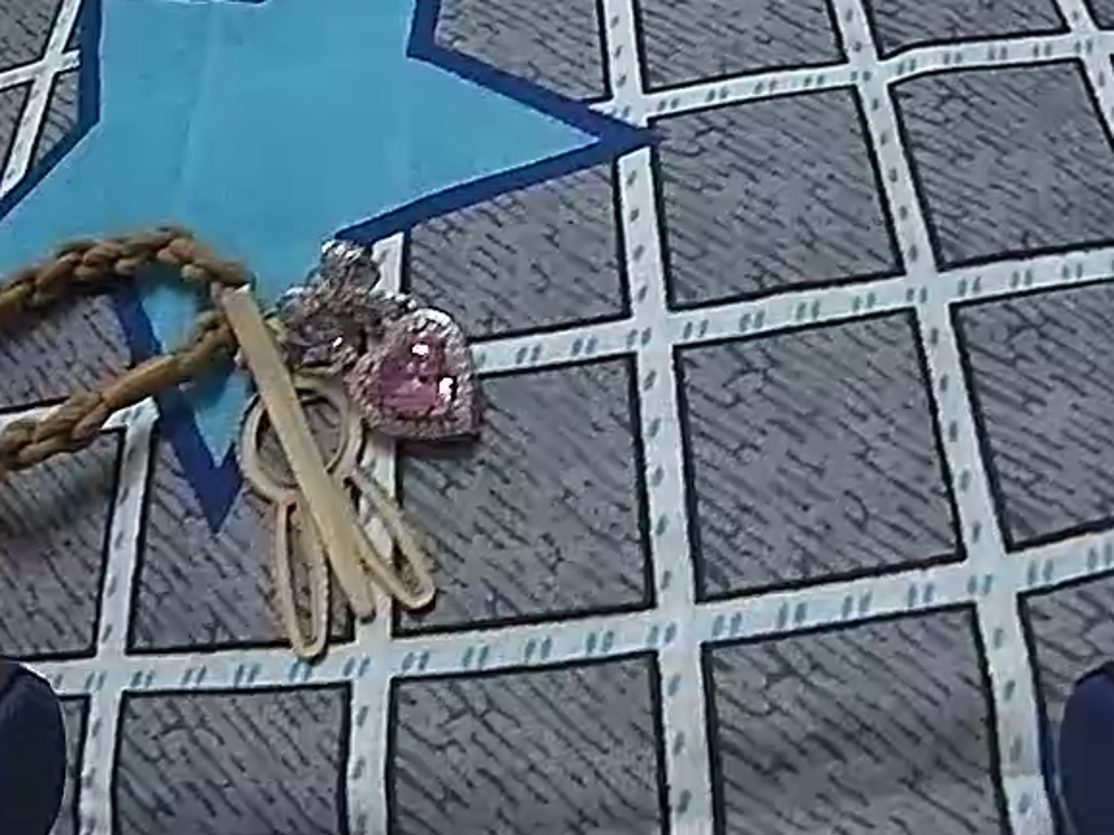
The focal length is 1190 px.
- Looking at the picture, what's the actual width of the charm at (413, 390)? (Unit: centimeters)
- around 1.7 centimeters
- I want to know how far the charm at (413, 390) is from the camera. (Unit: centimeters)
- around 16.1 centimeters
